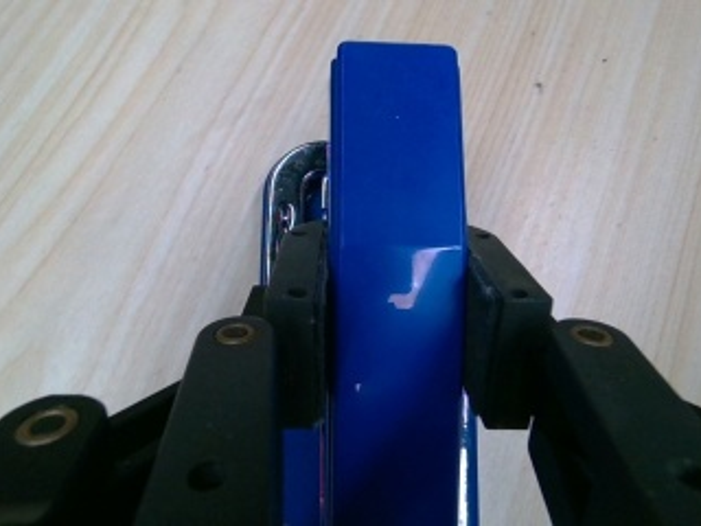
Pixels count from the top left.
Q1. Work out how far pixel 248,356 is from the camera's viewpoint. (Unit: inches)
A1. 2.7 inches.

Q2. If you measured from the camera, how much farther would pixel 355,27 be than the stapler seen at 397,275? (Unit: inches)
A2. 2.9 inches.

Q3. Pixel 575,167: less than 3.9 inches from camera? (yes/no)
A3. No.

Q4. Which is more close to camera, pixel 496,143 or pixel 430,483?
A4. Pixel 430,483.

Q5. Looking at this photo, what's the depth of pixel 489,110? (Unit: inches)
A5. 6.1 inches.

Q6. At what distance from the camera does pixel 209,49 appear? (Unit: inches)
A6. 6.2 inches.

